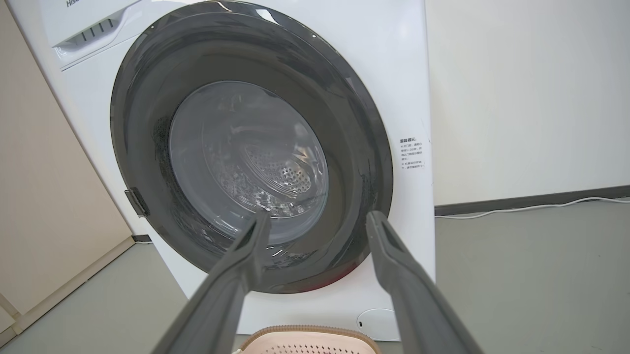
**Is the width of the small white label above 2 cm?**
yes

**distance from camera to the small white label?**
~30.8 cm

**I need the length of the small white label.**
~4.4 cm

